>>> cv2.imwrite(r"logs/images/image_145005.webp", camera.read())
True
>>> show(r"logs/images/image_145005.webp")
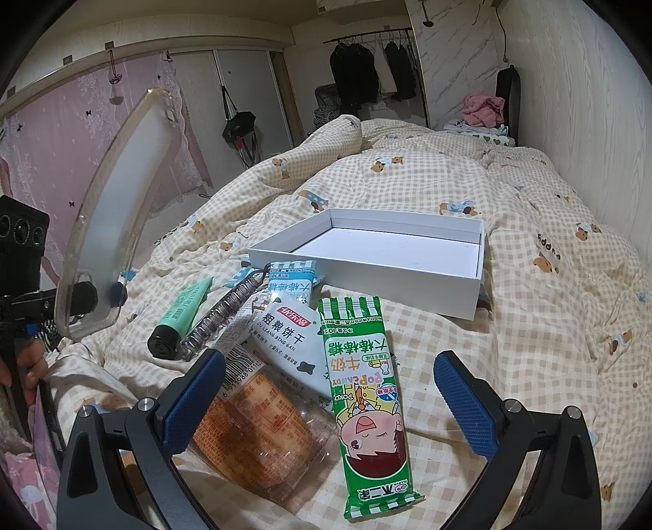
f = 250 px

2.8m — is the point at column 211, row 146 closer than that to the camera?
Yep
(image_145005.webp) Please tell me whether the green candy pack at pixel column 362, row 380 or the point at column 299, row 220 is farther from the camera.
The point at column 299, row 220
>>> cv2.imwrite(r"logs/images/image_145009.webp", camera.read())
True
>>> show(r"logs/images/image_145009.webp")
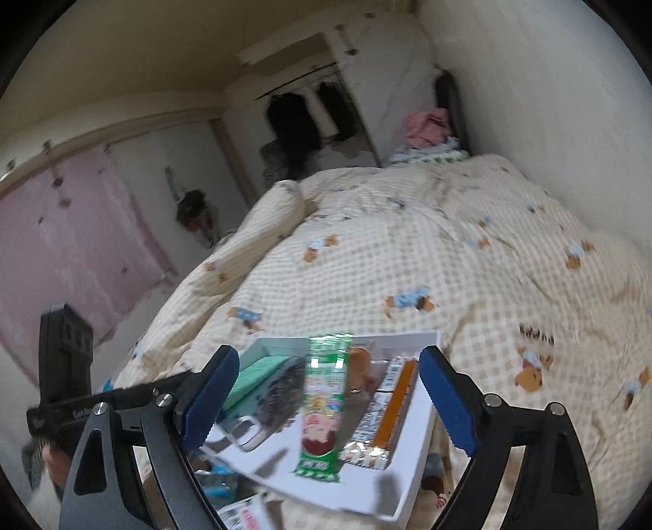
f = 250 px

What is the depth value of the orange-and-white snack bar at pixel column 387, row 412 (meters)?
0.195m
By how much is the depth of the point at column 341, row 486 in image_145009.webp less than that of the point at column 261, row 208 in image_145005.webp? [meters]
0.457m
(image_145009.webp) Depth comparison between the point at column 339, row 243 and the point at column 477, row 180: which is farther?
The point at column 477, row 180
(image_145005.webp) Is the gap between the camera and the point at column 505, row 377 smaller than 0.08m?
Nope
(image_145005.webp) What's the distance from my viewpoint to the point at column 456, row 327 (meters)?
0.188m
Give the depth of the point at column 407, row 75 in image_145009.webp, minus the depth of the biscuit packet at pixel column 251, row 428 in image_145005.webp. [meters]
1.275m
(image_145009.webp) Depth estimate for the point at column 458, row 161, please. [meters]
0.936m
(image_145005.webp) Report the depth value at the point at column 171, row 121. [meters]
0.111m
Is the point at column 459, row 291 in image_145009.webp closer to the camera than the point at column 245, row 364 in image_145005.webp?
Nope
